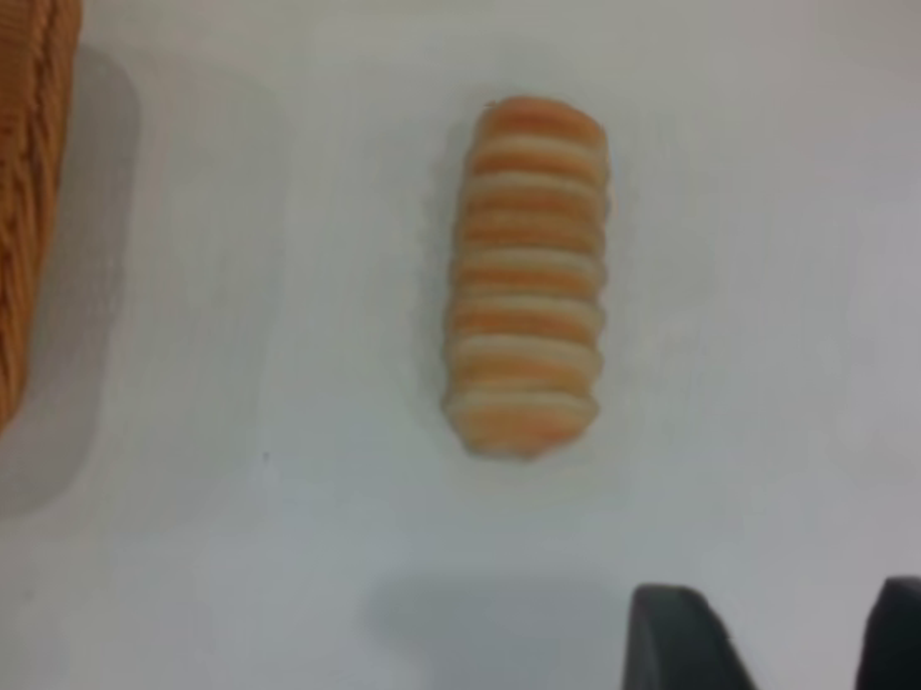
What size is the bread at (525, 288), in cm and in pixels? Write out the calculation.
Actual size ≈ 14.4 cm
Edge pixels: (519, 456), (533, 99)
Size in the image = √((533 - 519)² + (456 - 99)²) = 357 px
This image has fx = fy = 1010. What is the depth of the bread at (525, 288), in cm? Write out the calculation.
Distance from the camera = focal length × actual size / size in the image = 1010 × 14.4 / 357 = 40.7 cm
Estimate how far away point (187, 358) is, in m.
0.41
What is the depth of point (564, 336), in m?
0.38
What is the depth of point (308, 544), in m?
0.40
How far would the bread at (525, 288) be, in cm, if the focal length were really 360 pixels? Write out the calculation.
Distance from the camera = focal length × actual size / size in the image = 360 × 14.4 / 357 = 14.5 cm
